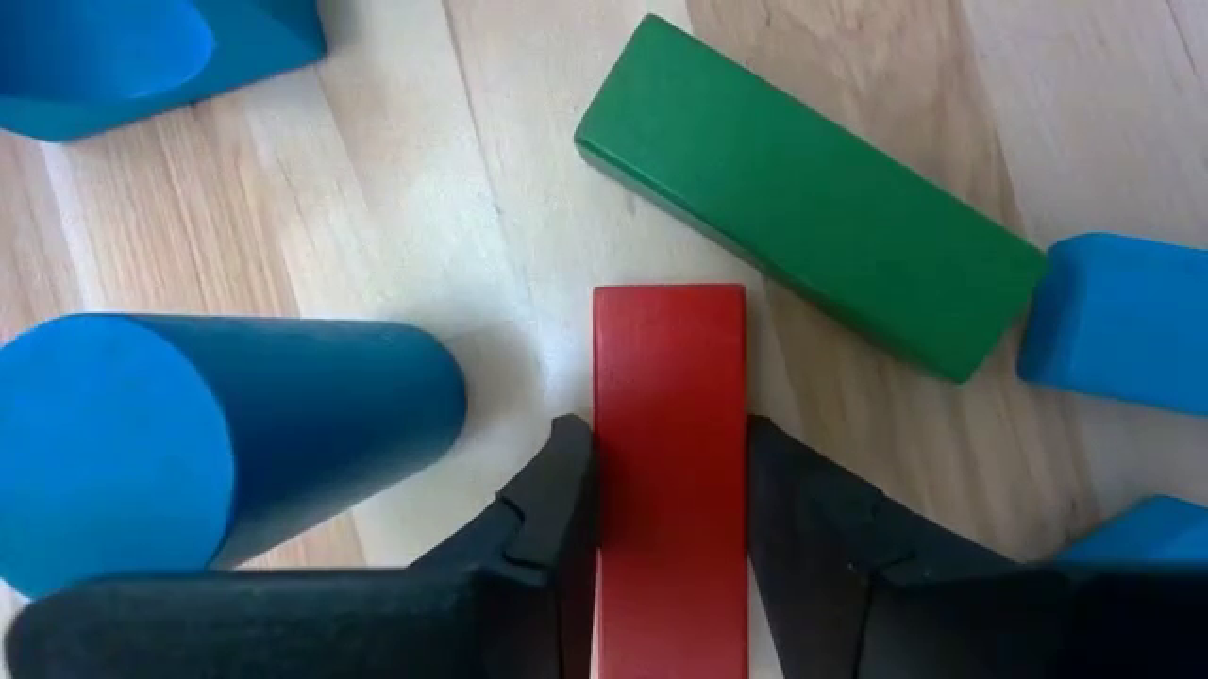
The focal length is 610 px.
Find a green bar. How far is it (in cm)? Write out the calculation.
Position in the image: (714, 144)
Opposite edges: (608, 79), (1006, 326)
Span in pixels = √((1006 − 608)² + (326 − 79)²) = 468 px
True span ≈ 7.4 cm
Depth = focal length × true span ÷ span in pixels = 610 × 7.4 ÷ 468 = 9.6 cm
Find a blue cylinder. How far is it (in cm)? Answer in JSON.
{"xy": [202, 432], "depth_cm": 5.6}
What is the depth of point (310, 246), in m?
0.118
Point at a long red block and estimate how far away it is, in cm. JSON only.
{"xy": [669, 329], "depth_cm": 9.8}
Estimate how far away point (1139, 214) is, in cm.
10.4
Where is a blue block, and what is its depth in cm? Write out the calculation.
Position in the image: (1118, 323)
Opposite edges: (1110, 397), (1141, 240)
Span in pixels = √((1141 − 1110)² + (397 − 240)²) = 160 px
True span ≈ 2.4 cm
Depth = focal length × true span ÷ span in pixels = 610 × 2.4 ÷ 160 = 9.2 cm
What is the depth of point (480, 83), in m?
0.114
